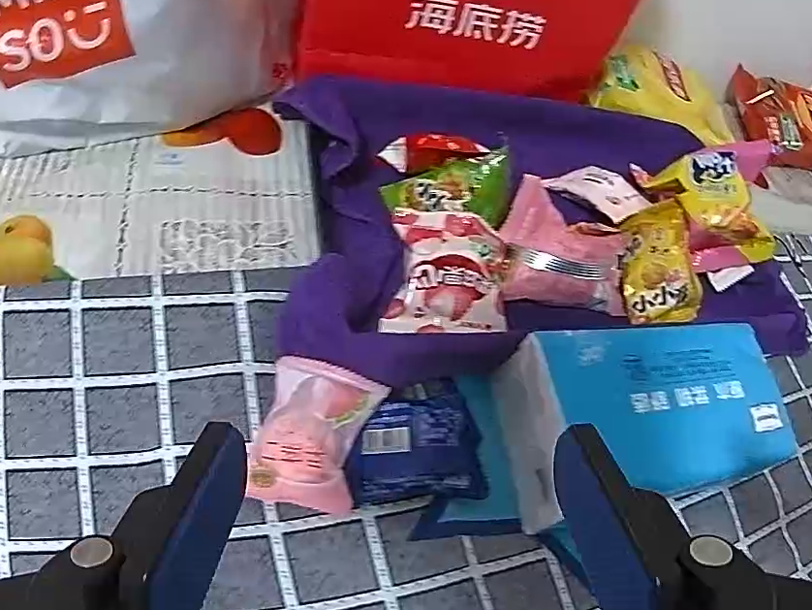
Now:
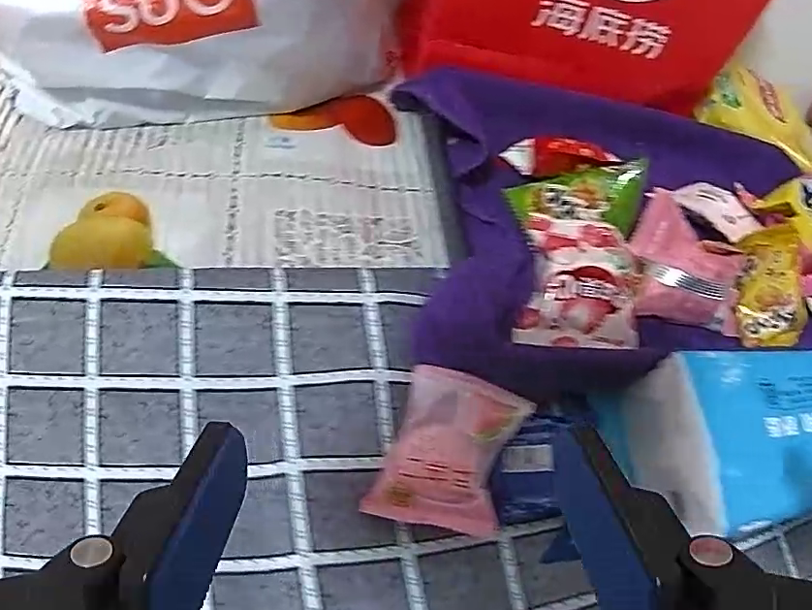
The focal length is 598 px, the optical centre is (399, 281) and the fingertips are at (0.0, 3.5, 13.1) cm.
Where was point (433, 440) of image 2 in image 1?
[292, 424]
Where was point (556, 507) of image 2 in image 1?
[418, 487]
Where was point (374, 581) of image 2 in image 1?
[244, 556]
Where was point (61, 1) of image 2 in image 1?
out of view
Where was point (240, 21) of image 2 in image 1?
[118, 52]
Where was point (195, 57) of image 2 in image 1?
[84, 87]
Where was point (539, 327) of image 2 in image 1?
[404, 316]
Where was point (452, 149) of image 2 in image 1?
[327, 153]
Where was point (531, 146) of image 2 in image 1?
[403, 144]
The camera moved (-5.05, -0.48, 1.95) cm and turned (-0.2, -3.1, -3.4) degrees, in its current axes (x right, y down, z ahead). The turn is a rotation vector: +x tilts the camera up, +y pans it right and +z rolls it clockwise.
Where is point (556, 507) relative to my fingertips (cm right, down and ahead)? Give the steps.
In image 1: (418, 487)
Lens distortion: too large to triangulate
Depth by eye ≈ 23.4 cm
Right of the camera ≈ 6.6 cm
Down from the camera ≈ 9.6 cm
From the fingertips = (right, down, depth) − fingertips = (6.6, 9.6, 23.4) − (0.0, 3.5, 13.1) = (6.6, 6.1, 10.3) cm
Between the fingers? no
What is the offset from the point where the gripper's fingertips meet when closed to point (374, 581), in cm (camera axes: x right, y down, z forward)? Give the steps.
In image 1: (244, 556)
Lens distortion: too large to triangulate
Depth by eye ≈ 21.2 cm
Right of the camera ≈ -1.0 cm
Down from the camera ≈ 11.7 cm
From the fingertips = (right, down, depth) − fingertips = (-1.0, 11.7, 21.2) − (0.0, 3.5, 13.1) = (-1.0, 8.2, 8.1) cm
Between the fingers? no
